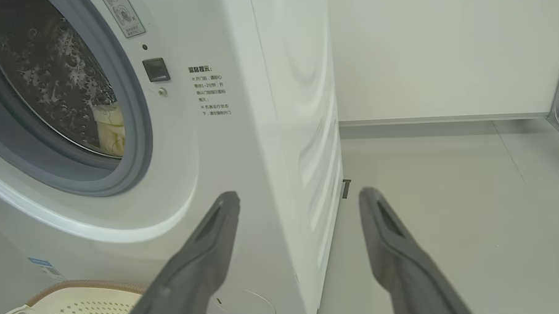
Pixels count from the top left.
**Report the depth value at the spot at pixel 372,135.**
103.2 cm

**Let me know the depth of the spot at pixel 275,237.**
37.7 cm

**How far away from the viewer does the spot at pixel 127,109 sit?**
34.0 cm

**which is nearer, the spot at pixel 231,10 or the spot at pixel 478,263**
the spot at pixel 231,10

**Depth comparison between the spot at pixel 225,203 and the spot at pixel 340,282: which is farther?**
the spot at pixel 340,282

**Tell me the distance between the spot at pixel 340,282 and the spot at pixel 478,263.**
27.1 cm

**The spot at pixel 275,237 to the spot at pixel 127,109, how far?**
22.1 cm

